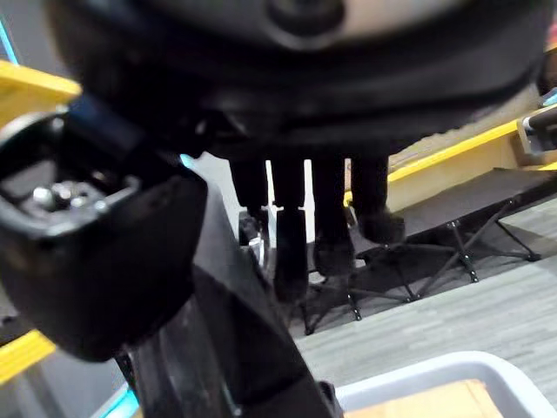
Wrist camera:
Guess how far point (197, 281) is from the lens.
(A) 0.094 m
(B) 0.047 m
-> A
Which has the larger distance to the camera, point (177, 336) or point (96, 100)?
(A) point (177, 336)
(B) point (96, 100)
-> A
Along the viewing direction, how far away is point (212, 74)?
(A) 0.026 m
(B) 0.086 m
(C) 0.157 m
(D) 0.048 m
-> D
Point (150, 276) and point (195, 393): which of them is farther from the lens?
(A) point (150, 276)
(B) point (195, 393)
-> B
